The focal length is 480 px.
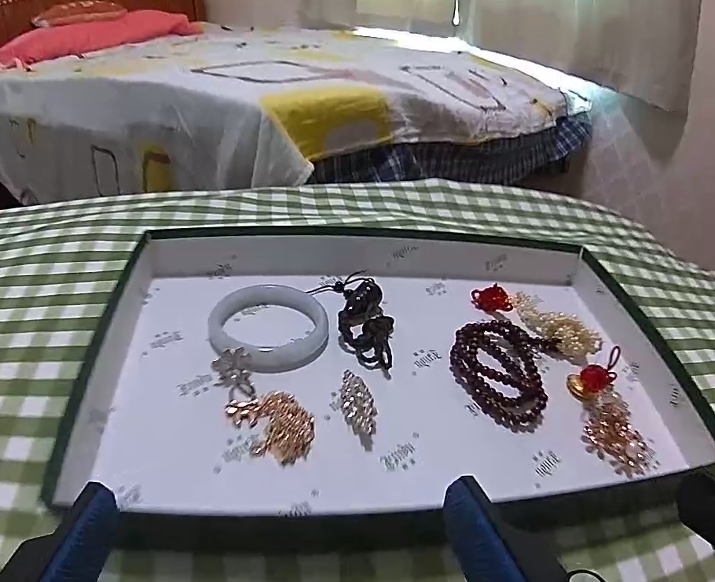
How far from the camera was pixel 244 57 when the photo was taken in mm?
925

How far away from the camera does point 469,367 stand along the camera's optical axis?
26.0 centimetres

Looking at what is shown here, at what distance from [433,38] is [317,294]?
1.76 m

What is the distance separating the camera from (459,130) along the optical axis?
2.809 ft

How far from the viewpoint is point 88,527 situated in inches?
3.26

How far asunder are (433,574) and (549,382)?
0.14 metres

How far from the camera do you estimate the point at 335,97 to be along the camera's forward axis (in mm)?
596

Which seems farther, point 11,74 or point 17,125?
point 11,74

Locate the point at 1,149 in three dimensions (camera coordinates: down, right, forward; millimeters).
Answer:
(-485, -1056, 1146)

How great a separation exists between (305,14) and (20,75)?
4.421ft

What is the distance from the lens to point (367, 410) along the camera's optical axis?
0.23m

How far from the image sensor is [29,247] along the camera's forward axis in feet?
1.11

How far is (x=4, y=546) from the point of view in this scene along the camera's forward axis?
0.14 metres

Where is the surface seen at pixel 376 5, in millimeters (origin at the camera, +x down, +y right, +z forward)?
(-1181, 123, 1741)

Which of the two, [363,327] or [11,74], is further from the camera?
[11,74]

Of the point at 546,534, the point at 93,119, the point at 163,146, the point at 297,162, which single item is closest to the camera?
the point at 546,534

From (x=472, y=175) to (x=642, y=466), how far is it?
0.84 m

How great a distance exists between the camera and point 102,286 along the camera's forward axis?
303 millimetres

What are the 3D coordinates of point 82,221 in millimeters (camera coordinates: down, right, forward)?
(-69, -240, 378)

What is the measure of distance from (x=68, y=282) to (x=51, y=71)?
1.15 m

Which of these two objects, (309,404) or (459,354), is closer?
(309,404)

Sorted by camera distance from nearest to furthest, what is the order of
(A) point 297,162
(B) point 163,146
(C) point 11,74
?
(A) point 297,162 < (B) point 163,146 < (C) point 11,74

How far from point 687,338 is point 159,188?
27.35 inches
